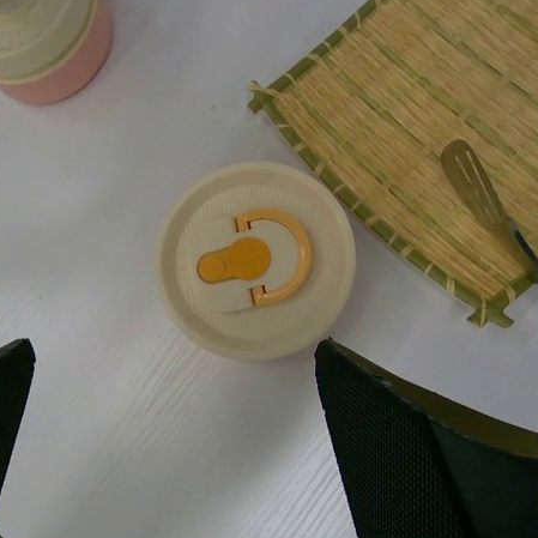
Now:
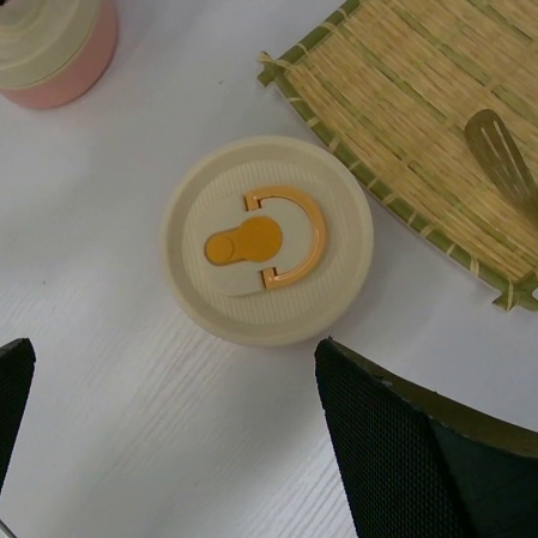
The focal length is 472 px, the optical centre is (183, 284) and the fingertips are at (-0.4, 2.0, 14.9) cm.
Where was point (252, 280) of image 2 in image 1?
[242, 298]
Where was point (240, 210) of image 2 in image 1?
[231, 231]
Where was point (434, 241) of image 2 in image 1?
[413, 261]
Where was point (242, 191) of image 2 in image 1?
[233, 213]
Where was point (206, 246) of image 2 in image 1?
[199, 264]
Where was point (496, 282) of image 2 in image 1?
[470, 300]
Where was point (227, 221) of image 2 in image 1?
[218, 241]
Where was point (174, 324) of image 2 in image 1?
[167, 338]
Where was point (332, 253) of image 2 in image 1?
[317, 272]
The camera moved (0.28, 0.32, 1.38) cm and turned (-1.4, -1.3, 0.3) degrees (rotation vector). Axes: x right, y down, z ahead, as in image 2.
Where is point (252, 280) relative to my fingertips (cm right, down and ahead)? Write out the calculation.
In image 1: (242, 298)
Lens distortion: small
With the camera's turn undone = (242, 298) rotated by (1.4, 1.3, -0.3) degrees = (253, 286)
Shift in y = 286 - 280 = 6 px, too small to triangulate
Depth by eye ≈ 25.2 cm
Right of the camera = (x - centre x) × depth / focal length = (252 - 183) × 25.2 / 472 = 3.7 cm
Down from the camera = (y - centre y) × depth / focal length = (280 - 284) × 25.2 / 472 = -0.2 cm
Offset = (right, down, depth) - fingertips = (3.7, -0.2, 25.2) - (-0.4, 2.0, 14.9) = (4.1, -2.2, 10.3) cm
Would closing now pinch that exact spot? no
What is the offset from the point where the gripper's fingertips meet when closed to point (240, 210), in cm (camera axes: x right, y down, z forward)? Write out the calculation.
In image 1: (231, 231)
Lens distortion: small
With the camera's turn undone = (231, 231) rotated by (1.4, 1.3, -0.3) degrees = (242, 219)
Shift in y = 219 - 210 = 9 px, too small to triangulate
Depth by eye ≈ 25.7 cm
Right of the camera = (x - centre x) × depth / focal length = (240 - 183) × 25.7 / 472 = 3.1 cm
Down from the camera = (y - centre y) × depth / focal length = (210 - 284) × 25.7 / 472 = -4.0 cm
Offset = (right, down, depth) - fingertips = (3.1, -4.0, 25.7) - (-0.4, 2.0, 14.9) = (3.5, -6.0, 10.8) cm
Would closing now pinch that exact spot? no
